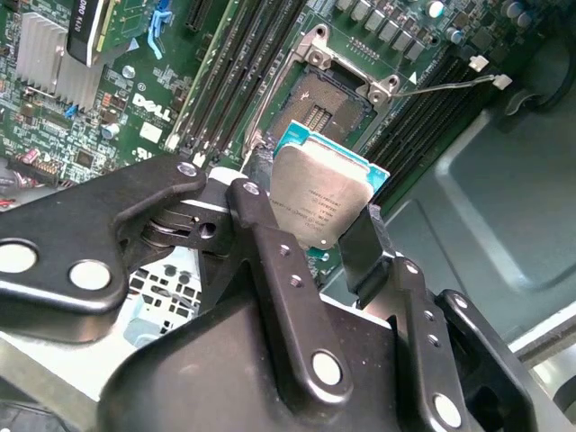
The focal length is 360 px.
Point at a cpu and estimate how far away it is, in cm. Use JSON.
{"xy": [319, 185], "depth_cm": 14.2}
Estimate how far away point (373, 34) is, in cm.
21.3
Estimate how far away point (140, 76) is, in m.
0.23
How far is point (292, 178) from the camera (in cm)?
14.0
